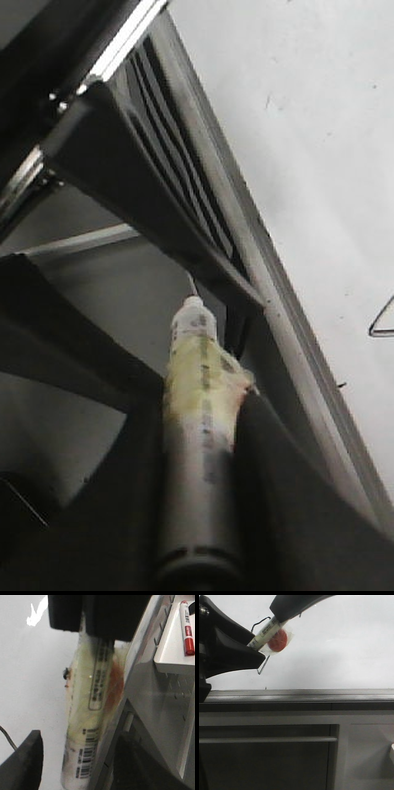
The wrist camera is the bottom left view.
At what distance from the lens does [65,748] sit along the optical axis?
0.117 m

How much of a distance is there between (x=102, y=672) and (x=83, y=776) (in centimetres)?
4.9

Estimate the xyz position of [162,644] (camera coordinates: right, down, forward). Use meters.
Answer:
(0.118, -0.087, 0.470)

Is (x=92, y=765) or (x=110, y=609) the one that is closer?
(x=110, y=609)

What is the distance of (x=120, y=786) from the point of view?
105 millimetres

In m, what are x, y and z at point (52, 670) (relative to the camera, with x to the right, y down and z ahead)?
(-0.041, -0.020, 0.232)

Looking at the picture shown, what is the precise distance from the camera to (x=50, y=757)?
21.1 cm

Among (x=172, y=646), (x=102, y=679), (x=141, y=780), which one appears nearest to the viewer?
(x=141, y=780)

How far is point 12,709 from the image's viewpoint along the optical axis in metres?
0.204

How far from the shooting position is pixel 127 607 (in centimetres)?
8.8

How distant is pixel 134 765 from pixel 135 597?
57 millimetres

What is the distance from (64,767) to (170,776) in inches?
2.04

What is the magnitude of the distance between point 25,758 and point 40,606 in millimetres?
192

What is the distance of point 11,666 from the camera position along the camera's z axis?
0.212 metres

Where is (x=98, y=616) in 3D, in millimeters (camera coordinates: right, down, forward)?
(0, -26, 86)

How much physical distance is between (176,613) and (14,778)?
0.510 m

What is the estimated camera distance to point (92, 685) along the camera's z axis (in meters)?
0.105

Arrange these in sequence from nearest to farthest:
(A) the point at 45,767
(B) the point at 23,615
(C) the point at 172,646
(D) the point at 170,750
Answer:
(A) the point at 45,767 < (B) the point at 23,615 < (C) the point at 172,646 < (D) the point at 170,750

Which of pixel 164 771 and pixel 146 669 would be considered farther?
pixel 146 669

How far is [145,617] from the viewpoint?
312 mm

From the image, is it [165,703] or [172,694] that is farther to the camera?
[172,694]

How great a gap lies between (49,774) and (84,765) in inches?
4.02

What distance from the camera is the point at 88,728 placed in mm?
111
